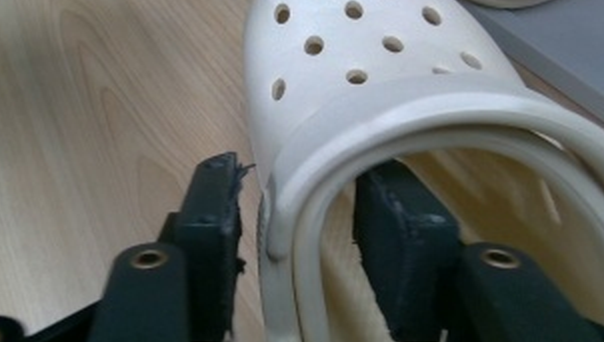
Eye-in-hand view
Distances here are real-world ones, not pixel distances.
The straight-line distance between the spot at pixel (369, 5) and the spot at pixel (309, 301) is 4.1in.
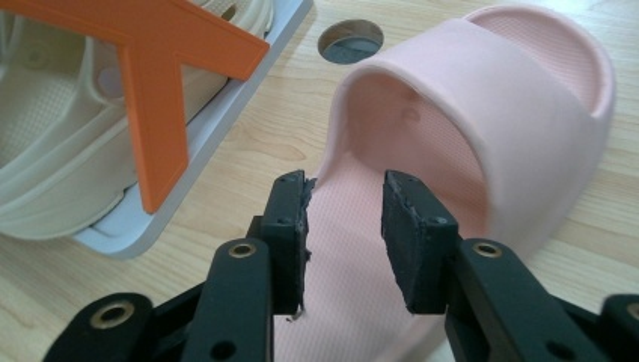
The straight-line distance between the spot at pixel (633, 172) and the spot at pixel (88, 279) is 11.8in.
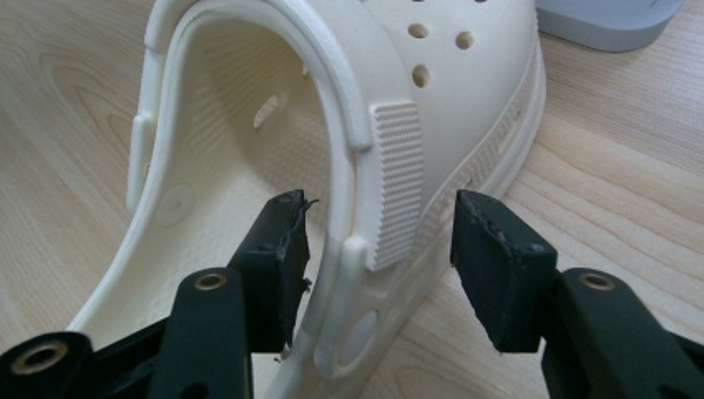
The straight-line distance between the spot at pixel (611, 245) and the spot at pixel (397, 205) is 4.0in.
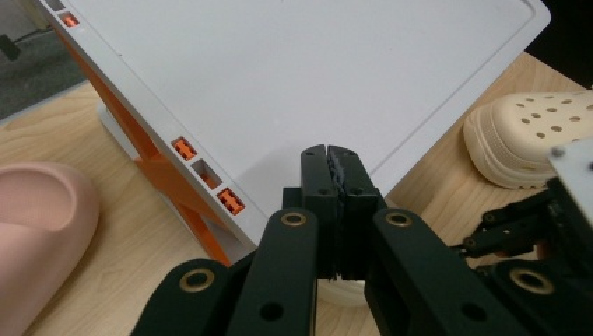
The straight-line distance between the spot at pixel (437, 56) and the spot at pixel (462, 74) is 0.6in.
